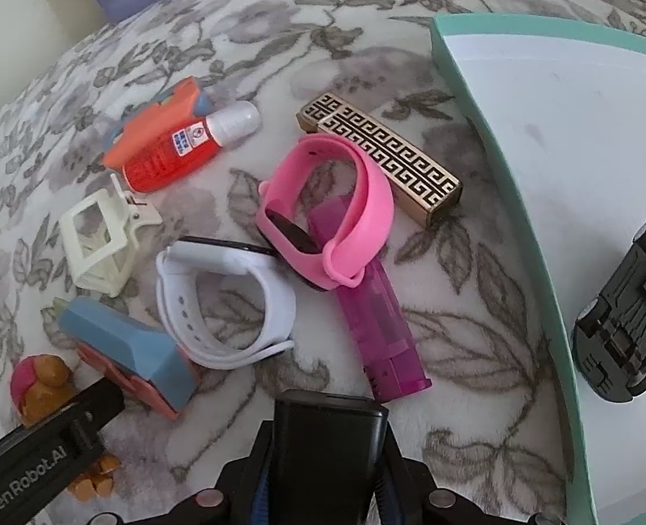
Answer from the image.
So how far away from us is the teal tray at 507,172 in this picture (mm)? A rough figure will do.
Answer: about 107 mm
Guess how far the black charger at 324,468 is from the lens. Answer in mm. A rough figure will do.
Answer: about 84 mm
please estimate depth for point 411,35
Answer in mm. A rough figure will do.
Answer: about 183 mm
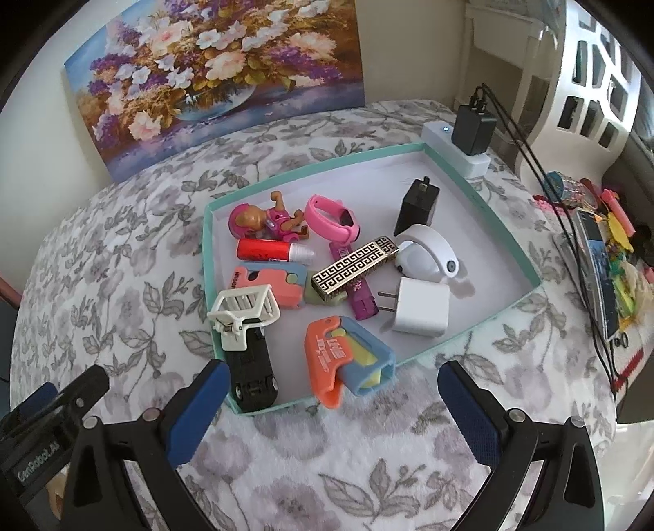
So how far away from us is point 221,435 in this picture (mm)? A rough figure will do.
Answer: about 175 mm
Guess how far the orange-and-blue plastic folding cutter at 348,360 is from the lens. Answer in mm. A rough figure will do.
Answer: about 153 mm
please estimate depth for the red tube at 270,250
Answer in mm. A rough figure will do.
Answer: about 222 mm
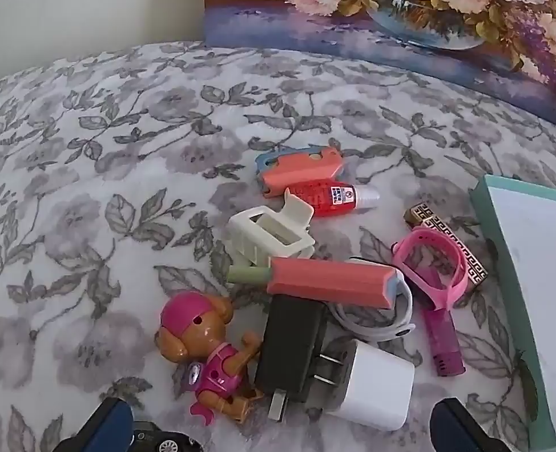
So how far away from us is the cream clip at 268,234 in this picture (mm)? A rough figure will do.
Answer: about 226 mm
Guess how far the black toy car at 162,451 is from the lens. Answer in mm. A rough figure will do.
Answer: about 139 mm
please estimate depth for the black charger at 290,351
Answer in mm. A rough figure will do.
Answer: about 170 mm
